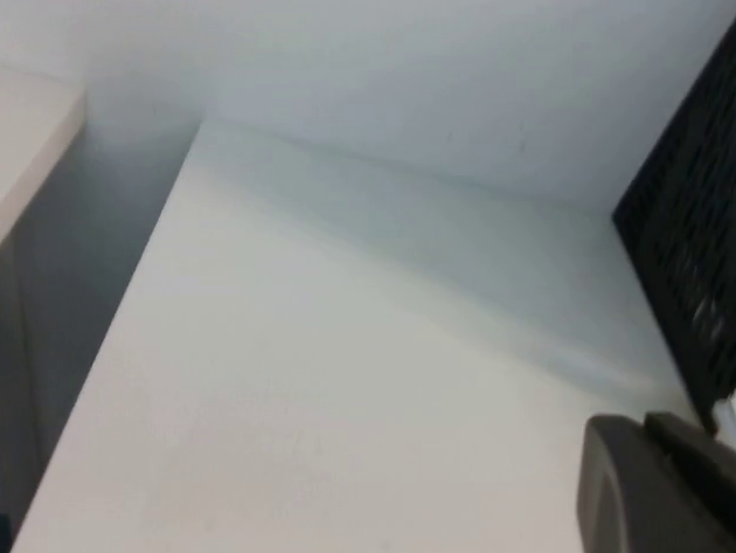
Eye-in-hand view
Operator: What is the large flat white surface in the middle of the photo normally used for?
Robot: It is normally used for placing things on or working at.
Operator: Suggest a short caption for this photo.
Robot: An empty white tabletop by a pale wall
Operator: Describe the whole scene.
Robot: A bare, pale tabletop fills most of the view, with a plain light wall behind it and a soft shadow across its far part. A black, mesh-like object stands along the right edge, and dark rounded shapes poke into the lower right corner. On the left there is a gap, with part of another pale surface beyond it.
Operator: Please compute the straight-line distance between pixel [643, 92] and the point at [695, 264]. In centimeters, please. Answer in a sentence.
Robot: My estimate is 16.5 centimeters.
